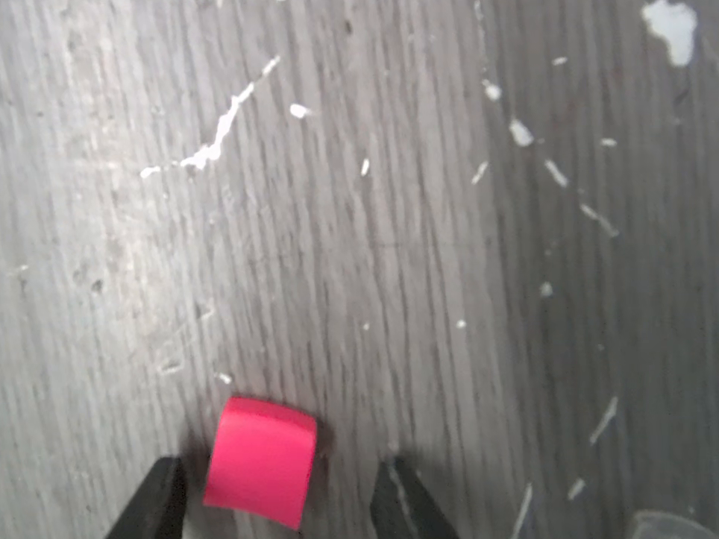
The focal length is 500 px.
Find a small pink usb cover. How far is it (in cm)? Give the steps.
Position in the image: (259, 462)
Opposite edges: (213, 445), (312, 474)
Span in the image = sqrt((312 - 213)^2 + (474 - 445)^2) = 103 px
Actual span: about 1.8 cm
Depth = focal length * actual span / span in the image = 500 * 1.8 / 103 = 8.7 cm
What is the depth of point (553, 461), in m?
0.091
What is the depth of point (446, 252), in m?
0.089
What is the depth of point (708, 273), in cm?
8.6
